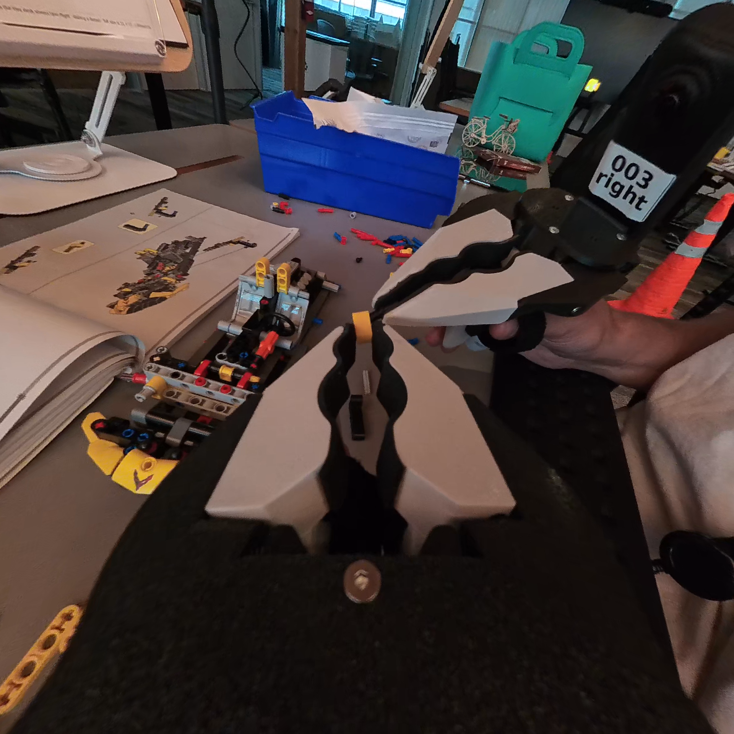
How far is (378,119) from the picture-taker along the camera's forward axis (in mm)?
413

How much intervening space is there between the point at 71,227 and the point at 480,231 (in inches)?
15.48

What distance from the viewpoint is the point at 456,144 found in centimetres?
109.6

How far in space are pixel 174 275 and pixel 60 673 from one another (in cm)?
31.0

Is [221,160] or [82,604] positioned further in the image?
[221,160]

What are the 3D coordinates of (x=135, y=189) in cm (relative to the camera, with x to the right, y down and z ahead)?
(-29.9, -23.0, 39.8)

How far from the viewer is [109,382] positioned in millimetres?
194

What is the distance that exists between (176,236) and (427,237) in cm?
33.2

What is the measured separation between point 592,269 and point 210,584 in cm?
20.8

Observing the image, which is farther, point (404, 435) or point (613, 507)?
point (613, 507)

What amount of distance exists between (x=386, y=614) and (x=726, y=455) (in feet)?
0.82

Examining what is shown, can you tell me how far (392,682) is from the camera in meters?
0.04

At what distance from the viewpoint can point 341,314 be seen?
30.3 centimetres

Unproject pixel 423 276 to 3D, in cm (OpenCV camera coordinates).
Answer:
(2.8, -4.5, 15.2)

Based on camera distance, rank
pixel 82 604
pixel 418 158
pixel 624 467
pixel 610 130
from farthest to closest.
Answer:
pixel 610 130
pixel 418 158
pixel 624 467
pixel 82 604

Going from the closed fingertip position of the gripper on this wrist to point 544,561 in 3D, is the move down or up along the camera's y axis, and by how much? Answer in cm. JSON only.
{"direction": "down", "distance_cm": 5.0}

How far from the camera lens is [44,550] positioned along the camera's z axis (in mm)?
142

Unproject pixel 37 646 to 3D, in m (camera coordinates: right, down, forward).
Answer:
(-0.128, 0.108, 0.119)

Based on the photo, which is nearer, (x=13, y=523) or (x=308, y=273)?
(x=13, y=523)

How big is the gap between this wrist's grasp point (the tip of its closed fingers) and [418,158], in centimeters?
37.8

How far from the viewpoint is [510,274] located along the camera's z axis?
0.15m

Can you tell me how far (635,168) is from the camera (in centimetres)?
16.2

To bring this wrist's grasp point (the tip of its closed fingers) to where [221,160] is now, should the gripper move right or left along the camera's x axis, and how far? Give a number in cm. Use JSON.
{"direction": "left", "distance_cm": 24.9}

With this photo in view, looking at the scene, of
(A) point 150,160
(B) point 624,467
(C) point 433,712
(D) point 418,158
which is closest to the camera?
(C) point 433,712

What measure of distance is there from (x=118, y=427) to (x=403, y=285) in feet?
0.55

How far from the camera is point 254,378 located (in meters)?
0.20

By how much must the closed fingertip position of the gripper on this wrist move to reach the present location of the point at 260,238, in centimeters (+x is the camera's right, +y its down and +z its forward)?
(-12.8, -14.0, 21.6)
